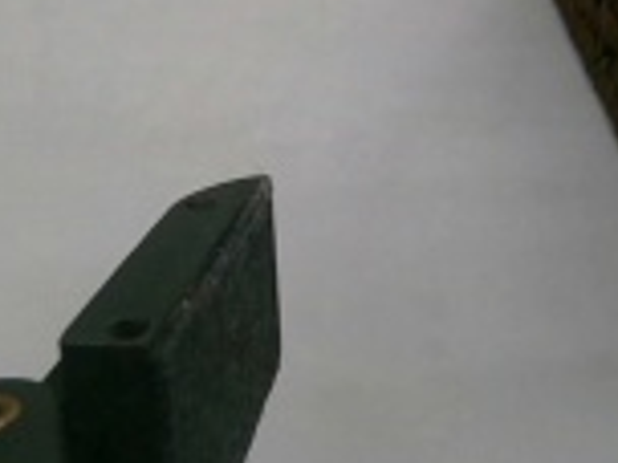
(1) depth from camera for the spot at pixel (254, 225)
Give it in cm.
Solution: 9.4
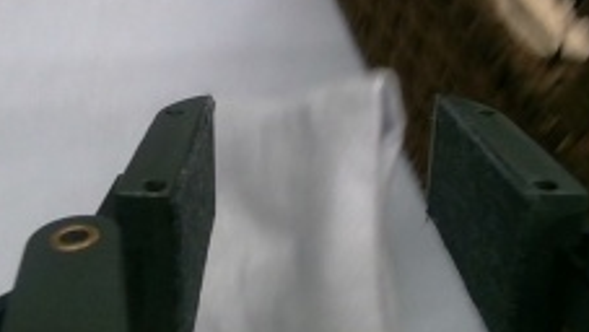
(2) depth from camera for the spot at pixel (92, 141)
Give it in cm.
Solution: 20.3
